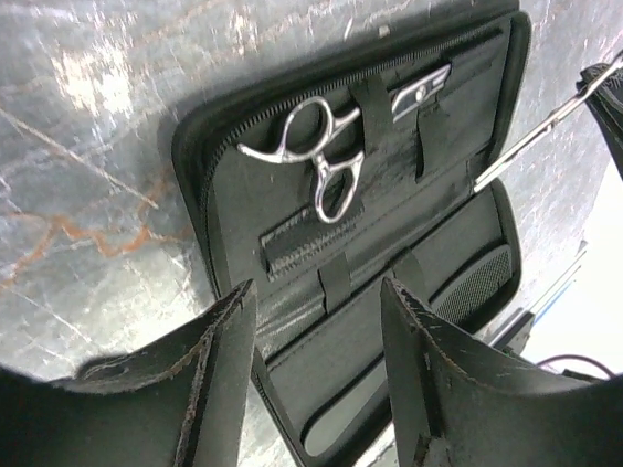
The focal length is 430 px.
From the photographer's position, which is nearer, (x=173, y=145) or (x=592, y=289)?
(x=173, y=145)

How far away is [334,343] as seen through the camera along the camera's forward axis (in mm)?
230

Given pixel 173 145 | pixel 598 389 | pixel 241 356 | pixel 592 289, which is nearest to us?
pixel 598 389

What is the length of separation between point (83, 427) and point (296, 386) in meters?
0.18

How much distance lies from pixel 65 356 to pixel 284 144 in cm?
10.3

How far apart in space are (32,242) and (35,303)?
2.0cm

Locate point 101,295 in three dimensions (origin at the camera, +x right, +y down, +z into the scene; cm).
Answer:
(-7.0, 2.1, 14.5)

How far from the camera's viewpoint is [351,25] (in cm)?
17.4

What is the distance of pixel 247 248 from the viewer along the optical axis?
0.17 meters

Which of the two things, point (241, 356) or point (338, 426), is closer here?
point (241, 356)

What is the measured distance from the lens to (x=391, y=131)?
205 mm

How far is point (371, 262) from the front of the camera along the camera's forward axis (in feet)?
0.78

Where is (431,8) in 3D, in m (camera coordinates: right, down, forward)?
(0.057, -0.107, 0.203)

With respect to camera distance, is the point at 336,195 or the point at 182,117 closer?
the point at 182,117

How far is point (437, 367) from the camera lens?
0.08 meters

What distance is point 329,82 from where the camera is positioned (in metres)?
0.15

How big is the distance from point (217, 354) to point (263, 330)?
11.0cm

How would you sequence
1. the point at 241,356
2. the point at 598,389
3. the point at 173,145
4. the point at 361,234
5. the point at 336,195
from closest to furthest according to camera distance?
the point at 598,389
the point at 241,356
the point at 173,145
the point at 336,195
the point at 361,234

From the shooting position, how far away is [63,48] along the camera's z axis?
4.41 inches

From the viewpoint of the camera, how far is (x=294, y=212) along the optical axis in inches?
7.16

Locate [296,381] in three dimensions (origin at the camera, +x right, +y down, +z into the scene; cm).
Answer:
(-0.7, 7.4, 21.7)

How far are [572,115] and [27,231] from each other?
1.443ft

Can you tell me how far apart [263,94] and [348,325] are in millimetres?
136
